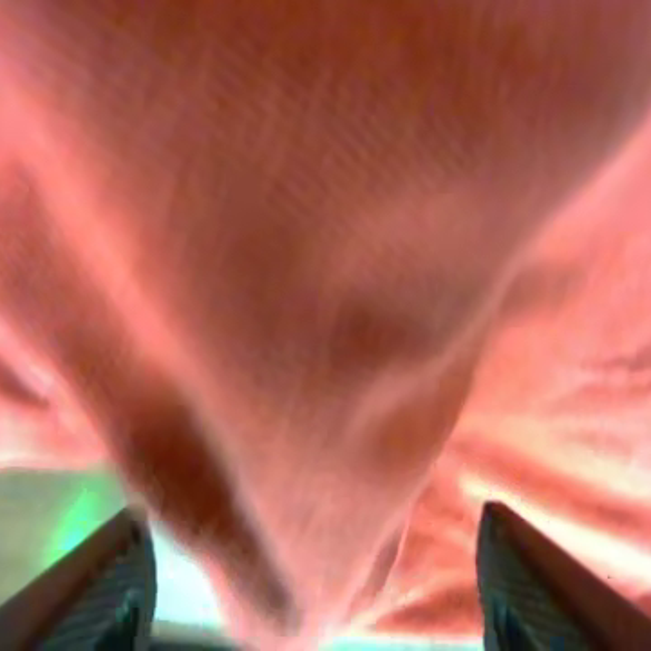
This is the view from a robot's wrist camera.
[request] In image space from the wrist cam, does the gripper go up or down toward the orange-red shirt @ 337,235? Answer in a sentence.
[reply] Go up to aim at the orange-red shirt @ 337,235.
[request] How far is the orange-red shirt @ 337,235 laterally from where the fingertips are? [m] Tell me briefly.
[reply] Should be 0.003 m right.
